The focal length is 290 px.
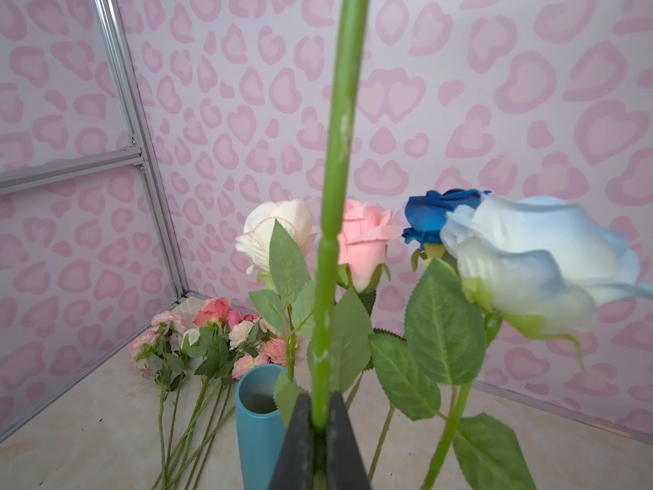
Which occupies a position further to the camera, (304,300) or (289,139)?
(289,139)

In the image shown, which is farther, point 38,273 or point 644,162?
point 38,273

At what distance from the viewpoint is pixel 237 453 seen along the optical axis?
482mm

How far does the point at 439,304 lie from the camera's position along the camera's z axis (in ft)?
0.527

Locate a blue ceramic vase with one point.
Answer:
[259,415]

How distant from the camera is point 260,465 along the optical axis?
13.16 inches

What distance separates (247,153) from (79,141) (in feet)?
1.182

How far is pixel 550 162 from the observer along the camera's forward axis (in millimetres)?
439

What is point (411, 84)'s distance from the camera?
1.543ft

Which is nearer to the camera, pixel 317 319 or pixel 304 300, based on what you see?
pixel 317 319

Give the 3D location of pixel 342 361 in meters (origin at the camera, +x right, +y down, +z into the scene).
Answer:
(0.010, 0.073, 0.195)

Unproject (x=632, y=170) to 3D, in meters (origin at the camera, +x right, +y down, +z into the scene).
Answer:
(0.413, -0.095, 0.407)

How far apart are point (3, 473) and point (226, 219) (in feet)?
1.853

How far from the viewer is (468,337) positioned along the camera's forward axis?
14.8 centimetres

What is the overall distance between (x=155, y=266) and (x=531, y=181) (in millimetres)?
902

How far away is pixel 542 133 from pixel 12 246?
3.060 feet

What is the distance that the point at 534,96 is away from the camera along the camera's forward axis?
16.48 inches

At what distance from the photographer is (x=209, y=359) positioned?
0.588 meters
